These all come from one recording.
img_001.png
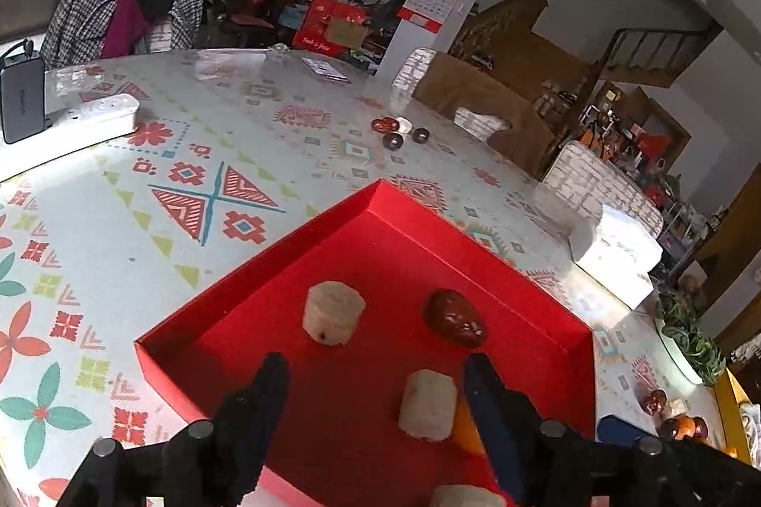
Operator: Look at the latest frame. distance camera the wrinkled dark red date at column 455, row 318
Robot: 8.6 inches
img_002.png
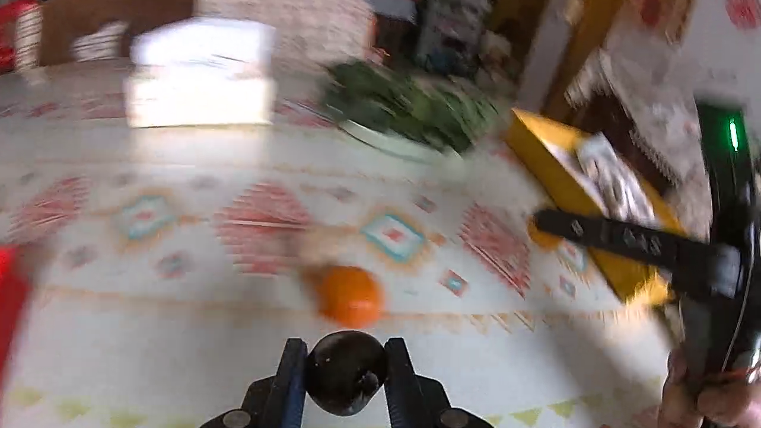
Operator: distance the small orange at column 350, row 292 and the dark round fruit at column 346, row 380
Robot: 3.2 inches
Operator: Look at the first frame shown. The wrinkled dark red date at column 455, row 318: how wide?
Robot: 1.1 inches
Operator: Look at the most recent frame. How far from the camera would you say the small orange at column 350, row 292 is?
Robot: 7.4 inches
